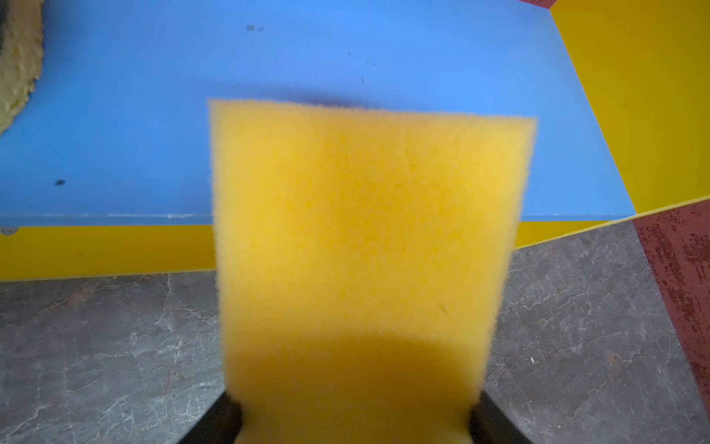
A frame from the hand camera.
Q: Answer this for the image: pixel <614, 244> closer to the camera than pixel <456, 397>? Reply YES or NO.
A: NO.
Q: Checking: how far is pixel <526, 387> from my camera right now? Report lengths in mm. Just the number.
A: 278
Q: From where this photo was taken, how far away is pixel <646, 429>? Report lengths in mm. Just the number.
A: 302
Q: I'm checking: pixel <102, 63> further than 260 mm from the camera? Reply YES or NO.
A: NO.
Q: Distance of pixel <137, 167> relative to pixel <614, 244>? Report lengths in mm. Just the number.
A: 570
Q: What is the true 3D distance from pixel <102, 63> to pixel <526, 387>? Report lengths in mm. Just the number.
A: 425
Q: which of pixel <137, 167> and pixel <174, 249> does the camera see from farther away
A: pixel <174, 249>
